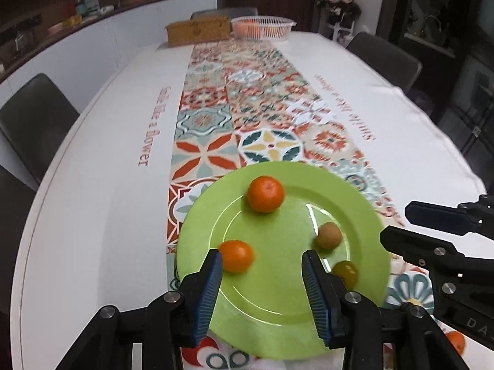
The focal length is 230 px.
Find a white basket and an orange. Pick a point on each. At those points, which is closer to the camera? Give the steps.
White basket: at (253, 27), depth ~ 70.6 cm
Orange: at (265, 194), depth ~ 23.5 cm
Depths: 23.5 < 70.6
Answer: orange
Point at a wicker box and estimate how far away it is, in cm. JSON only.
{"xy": [206, 29], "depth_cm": 68.8}
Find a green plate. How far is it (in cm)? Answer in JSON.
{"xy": [261, 311], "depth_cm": 18.9}
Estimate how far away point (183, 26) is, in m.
0.659
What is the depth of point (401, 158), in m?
0.339
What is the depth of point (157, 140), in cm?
34.4
